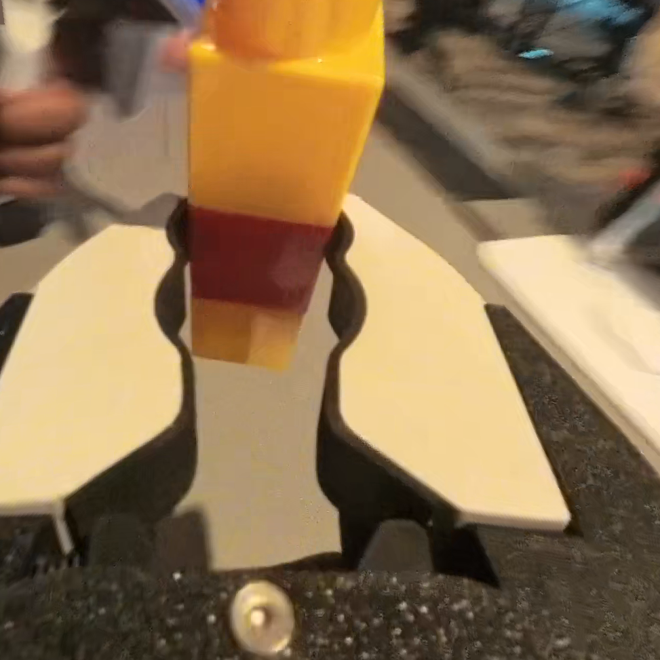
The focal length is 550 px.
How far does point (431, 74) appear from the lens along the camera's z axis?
10.962 ft

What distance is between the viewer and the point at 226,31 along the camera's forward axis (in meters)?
0.07

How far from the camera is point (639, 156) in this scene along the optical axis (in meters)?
3.63

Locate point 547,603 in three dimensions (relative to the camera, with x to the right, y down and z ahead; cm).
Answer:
(2.0, 2.5, 6.2)

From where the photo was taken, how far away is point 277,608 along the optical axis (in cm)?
5.5

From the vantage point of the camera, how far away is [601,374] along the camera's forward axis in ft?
1.39

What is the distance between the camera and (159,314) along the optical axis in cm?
8.8

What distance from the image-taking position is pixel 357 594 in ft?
0.18

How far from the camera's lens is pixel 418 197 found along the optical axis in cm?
50.5

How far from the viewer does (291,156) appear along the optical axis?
9.4 centimetres

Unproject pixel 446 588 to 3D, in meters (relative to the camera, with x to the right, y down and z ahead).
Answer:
(0.010, 0.022, 0.058)
